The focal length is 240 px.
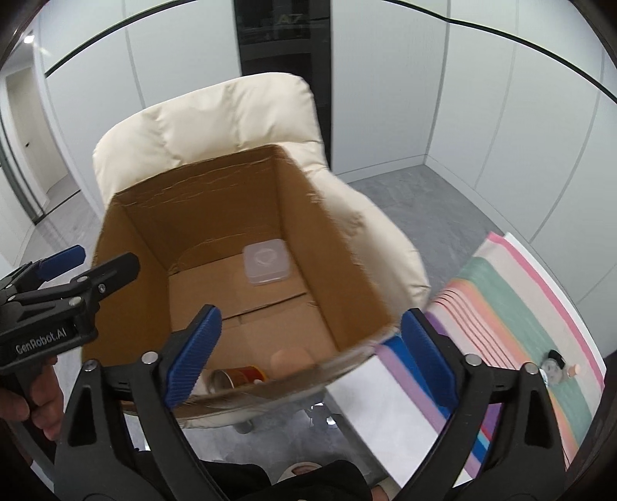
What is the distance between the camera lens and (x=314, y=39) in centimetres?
66.5

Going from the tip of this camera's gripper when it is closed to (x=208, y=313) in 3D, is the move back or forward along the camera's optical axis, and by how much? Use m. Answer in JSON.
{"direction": "back", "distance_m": 0.032}

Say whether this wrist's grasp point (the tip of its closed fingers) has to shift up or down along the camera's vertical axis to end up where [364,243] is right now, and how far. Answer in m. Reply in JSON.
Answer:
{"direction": "up", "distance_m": 0.034}

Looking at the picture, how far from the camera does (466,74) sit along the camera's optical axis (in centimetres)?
81.9

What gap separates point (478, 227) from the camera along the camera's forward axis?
3.470 ft

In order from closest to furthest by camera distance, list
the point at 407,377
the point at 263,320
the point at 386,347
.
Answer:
1. the point at 407,377
2. the point at 386,347
3. the point at 263,320

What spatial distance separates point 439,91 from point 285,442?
1.802 metres

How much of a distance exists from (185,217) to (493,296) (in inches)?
22.25

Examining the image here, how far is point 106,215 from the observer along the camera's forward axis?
235 mm

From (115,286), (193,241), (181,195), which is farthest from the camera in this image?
(193,241)

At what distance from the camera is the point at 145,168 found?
1.250ft

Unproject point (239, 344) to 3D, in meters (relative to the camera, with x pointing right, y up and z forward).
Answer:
(-0.112, -0.163, 0.342)

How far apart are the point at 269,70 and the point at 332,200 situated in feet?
2.159

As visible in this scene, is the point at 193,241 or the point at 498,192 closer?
the point at 193,241

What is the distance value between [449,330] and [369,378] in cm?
14.7

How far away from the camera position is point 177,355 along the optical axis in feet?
0.226

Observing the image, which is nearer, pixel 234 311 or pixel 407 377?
pixel 407 377

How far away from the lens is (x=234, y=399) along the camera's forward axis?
0.488 ft

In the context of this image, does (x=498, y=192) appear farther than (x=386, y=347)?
Yes

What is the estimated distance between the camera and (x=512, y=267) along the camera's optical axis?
0.366 m

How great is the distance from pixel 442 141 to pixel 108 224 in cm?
159.9

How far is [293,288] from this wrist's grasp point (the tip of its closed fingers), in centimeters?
28.4

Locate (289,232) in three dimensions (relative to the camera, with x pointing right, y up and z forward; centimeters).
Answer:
(-3.7, 1.7, 42.8)

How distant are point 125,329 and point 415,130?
1.526m

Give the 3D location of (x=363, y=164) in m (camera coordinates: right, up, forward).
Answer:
(0.303, 0.433, 1.256)

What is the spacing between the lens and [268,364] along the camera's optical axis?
32.3 centimetres

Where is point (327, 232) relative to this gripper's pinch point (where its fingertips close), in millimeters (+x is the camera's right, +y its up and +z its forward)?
(17, 46, 110)
